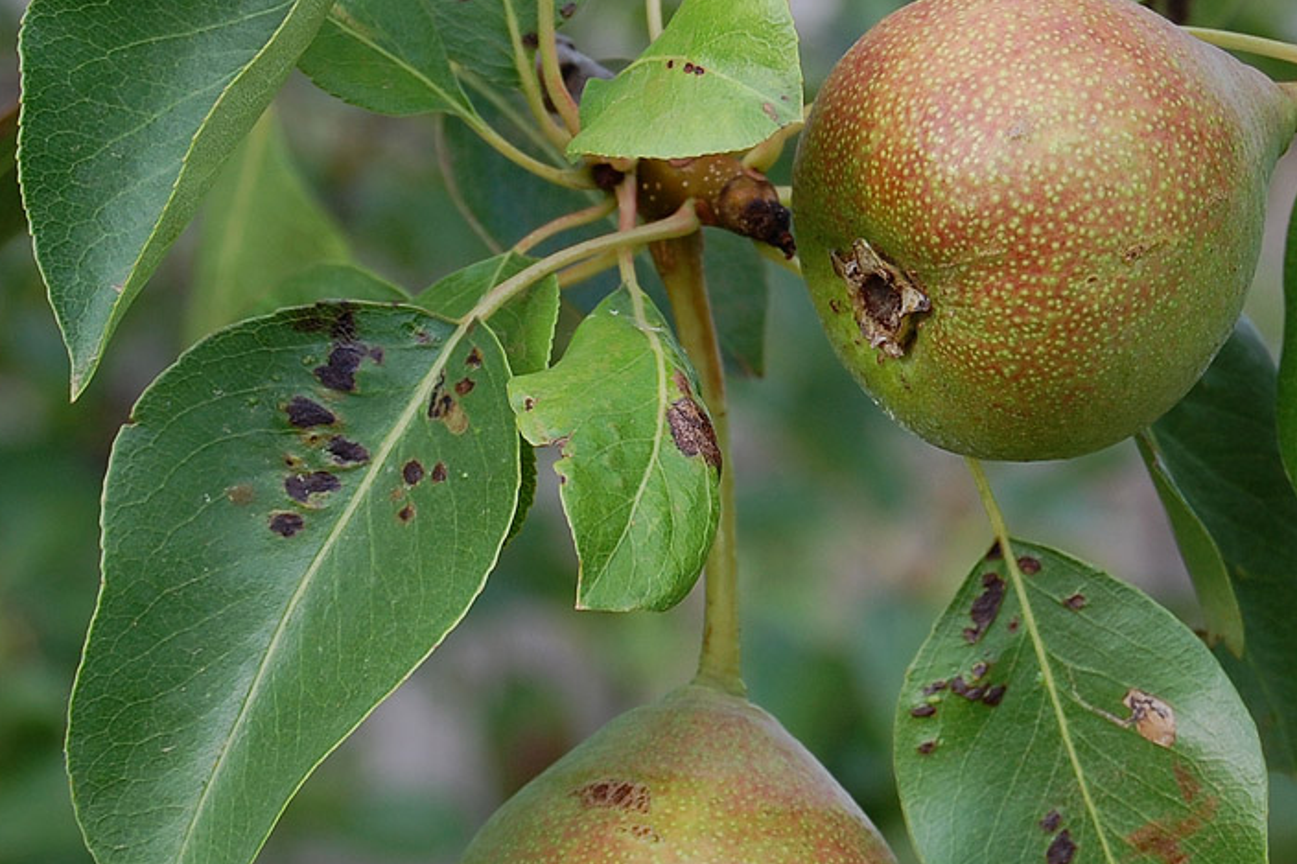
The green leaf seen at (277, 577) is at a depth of 28.4 centimeters.
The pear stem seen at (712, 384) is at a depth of 31.8 centimeters.
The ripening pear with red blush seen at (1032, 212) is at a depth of 26.7 centimeters.
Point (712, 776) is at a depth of 29.5 centimeters.
